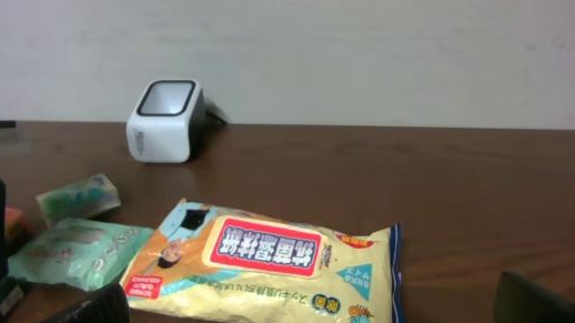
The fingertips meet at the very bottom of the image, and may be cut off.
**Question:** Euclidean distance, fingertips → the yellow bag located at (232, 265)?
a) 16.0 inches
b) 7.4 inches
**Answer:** b

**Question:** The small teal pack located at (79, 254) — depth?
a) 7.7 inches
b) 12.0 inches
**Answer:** b

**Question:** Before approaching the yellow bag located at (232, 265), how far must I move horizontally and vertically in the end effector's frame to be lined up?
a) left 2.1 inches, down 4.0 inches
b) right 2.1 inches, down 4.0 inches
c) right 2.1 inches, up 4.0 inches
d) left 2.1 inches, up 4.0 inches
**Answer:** a

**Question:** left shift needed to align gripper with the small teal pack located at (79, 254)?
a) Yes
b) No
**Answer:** a

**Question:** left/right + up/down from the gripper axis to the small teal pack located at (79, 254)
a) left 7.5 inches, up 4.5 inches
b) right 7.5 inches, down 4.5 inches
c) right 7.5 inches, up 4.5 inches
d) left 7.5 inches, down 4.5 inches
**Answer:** d

